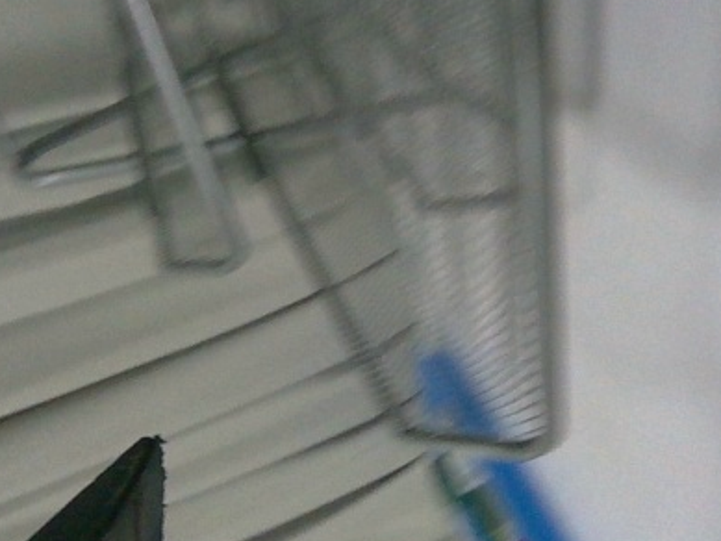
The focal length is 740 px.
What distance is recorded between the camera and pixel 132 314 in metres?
0.649

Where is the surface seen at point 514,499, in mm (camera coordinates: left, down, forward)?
(-125, 187, 598)

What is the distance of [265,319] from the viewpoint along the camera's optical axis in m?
0.709

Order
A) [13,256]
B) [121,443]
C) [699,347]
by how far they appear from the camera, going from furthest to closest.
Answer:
[121,443], [13,256], [699,347]

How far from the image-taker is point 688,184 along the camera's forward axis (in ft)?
0.934

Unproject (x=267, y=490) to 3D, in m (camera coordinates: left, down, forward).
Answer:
(0.109, 0.258, 0.863)

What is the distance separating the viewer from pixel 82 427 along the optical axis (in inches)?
27.46

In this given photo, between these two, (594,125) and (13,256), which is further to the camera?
(13,256)

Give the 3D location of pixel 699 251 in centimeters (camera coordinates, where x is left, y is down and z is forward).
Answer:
(-13.4, -0.8, 29.0)

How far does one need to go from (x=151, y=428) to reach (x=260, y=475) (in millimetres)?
164

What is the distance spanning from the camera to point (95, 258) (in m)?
0.594

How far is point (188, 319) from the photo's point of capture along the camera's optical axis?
673 mm

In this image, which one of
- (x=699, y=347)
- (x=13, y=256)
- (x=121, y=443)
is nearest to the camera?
(x=699, y=347)

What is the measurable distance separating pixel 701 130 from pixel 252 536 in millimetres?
784

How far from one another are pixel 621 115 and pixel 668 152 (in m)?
0.032

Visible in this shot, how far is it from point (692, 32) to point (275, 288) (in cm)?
48.4

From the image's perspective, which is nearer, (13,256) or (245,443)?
(13,256)

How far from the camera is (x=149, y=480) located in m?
0.091

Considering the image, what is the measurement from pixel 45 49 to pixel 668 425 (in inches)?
17.96

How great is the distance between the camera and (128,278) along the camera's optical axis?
621 millimetres

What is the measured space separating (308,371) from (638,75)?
1.764 ft

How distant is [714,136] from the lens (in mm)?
262
